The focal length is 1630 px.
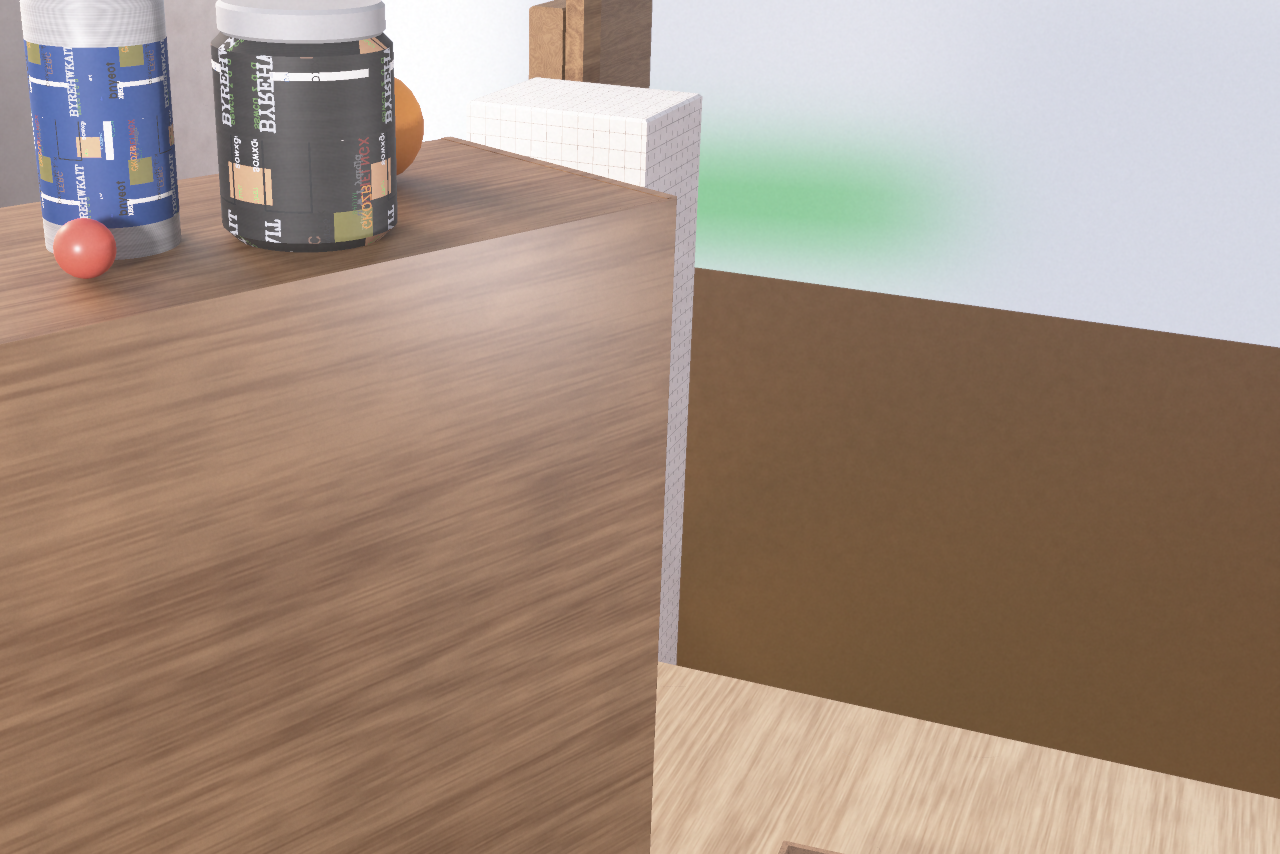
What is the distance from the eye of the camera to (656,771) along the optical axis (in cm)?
147.6

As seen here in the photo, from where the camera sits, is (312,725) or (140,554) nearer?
(140,554)

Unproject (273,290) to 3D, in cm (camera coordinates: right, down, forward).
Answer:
(-16.3, -6.1, 72.7)

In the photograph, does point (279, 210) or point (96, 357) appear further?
point (279, 210)

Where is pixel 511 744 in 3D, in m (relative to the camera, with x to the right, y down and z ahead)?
(-0.073, 0.181, 0.931)

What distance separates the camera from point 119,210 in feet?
2.46

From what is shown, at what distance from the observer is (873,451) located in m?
4.18

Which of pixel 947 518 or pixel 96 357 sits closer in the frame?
pixel 96 357

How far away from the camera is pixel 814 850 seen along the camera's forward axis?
117.7 centimetres

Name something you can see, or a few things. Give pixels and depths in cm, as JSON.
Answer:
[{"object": "ball", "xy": [84, 248], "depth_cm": 71.1}]

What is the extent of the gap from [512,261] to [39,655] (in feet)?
0.96

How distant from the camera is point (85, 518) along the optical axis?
0.69 meters

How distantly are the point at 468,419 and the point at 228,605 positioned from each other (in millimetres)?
155

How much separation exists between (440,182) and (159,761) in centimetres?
35.2

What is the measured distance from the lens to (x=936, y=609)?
3.39 meters

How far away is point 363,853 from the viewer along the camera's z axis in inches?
34.26

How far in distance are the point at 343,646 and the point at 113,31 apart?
31.2 cm

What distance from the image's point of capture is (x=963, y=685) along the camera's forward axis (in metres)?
3.11
